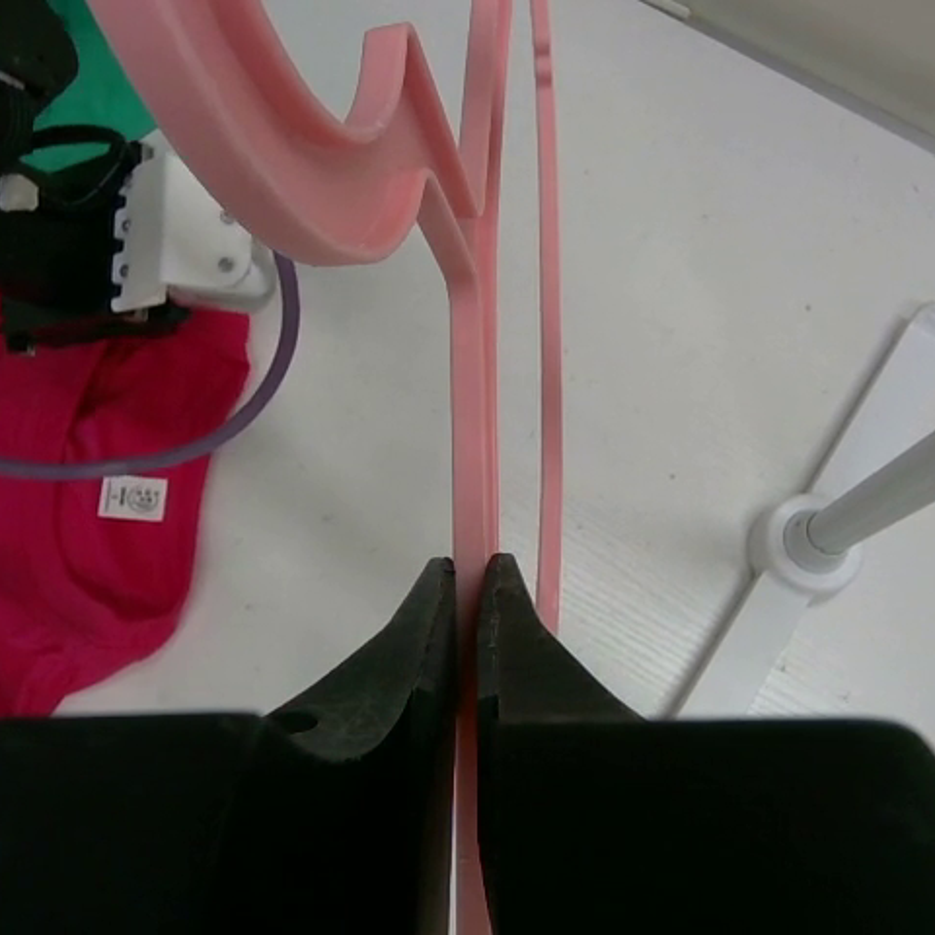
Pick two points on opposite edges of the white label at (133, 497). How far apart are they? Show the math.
Actual size ≈ 3.3 cm
Edge pixels: (101, 495), (163, 500)
Size in pixels = √((163 − 101)² + (500 − 495)²) = 62 px
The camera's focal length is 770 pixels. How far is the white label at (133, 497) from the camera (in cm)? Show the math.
Depth = focal length × actual size ÷ size in pixels = 770 × 3.3 ÷ 62 = 41.0 cm
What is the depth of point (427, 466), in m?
0.451
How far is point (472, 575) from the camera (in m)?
0.130
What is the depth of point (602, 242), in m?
0.507
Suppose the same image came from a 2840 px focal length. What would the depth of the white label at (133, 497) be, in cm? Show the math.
Depth = focal length × actual size ÷ size in pixels = 2840 × 3.3 ÷ 62 = 151.2 cm
